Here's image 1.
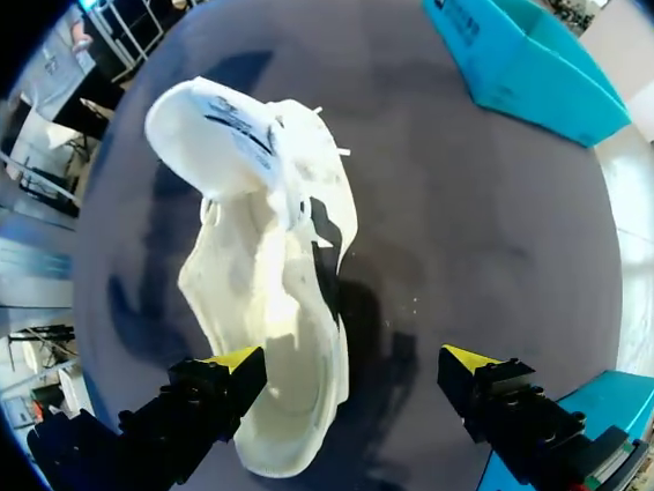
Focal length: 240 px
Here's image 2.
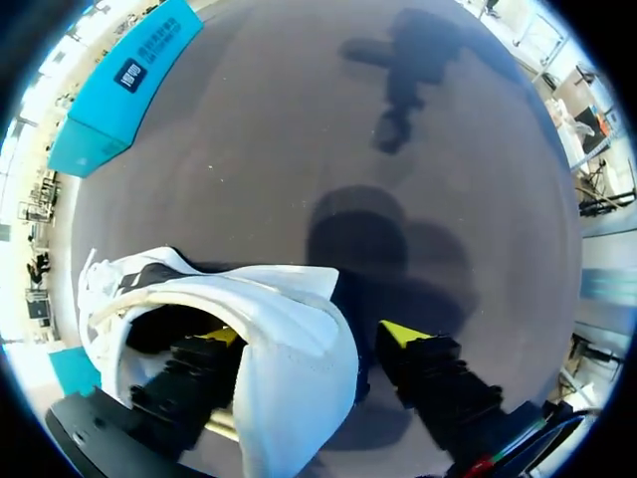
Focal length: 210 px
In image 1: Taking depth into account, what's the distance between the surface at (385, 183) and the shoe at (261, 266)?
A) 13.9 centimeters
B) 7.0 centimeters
A) 13.9 centimeters
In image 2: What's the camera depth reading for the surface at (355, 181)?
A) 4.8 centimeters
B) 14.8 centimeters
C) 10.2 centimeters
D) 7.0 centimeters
B) 14.8 centimeters
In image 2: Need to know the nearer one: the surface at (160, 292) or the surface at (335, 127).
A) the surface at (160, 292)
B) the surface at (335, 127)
A) the surface at (160, 292)
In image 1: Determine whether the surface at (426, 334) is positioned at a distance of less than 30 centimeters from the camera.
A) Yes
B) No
A) Yes
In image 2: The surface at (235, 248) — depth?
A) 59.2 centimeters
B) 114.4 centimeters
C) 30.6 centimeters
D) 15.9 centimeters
D) 15.9 centimeters
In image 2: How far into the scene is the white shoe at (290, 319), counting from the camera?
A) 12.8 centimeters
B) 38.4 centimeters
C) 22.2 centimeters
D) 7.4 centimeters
D) 7.4 centimeters
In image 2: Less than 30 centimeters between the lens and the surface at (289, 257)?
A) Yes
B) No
A) Yes
